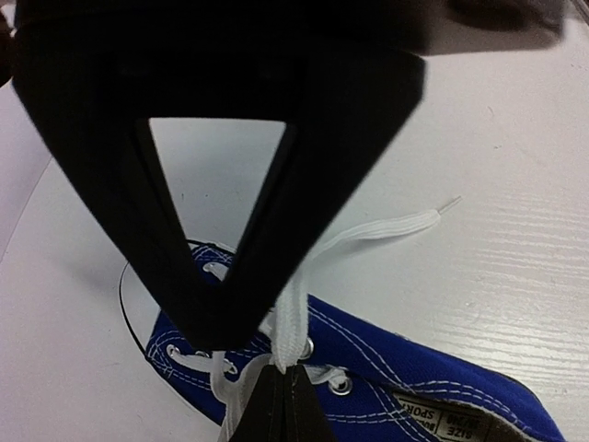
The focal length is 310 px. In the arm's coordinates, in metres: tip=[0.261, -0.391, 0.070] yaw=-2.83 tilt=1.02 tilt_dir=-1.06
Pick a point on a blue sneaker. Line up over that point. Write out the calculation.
Blue sneaker: pixel (373, 390)
Spot straight below the gripper: (328, 377)
Offset right in the image ≈ 0.026 m
Offset up in the image ≈ -0.007 m
Image right, in the arm's axes = (cos(yaw), sin(yaw)) = (cos(-2.83), sin(-2.83)) = (-0.952, -0.307)
Image up, in the arm's axes = (-sin(yaw), cos(yaw)) = (0.307, -0.952)
Move = offset right · image right + offset up · image up = 0.026 · (-0.952, -0.307) + (-0.007) · (0.307, -0.952) = (-0.027, -0.001) m
Goal = tip + move = (0.261, -0.391) + (-0.027, -0.001) = (0.234, -0.392) m
Length of the move = √((-0.027)² + (-0.001)²) = 0.027 m
Lined up before moving (within 0.02 m)? 0.027 ≥ 0.02, so no
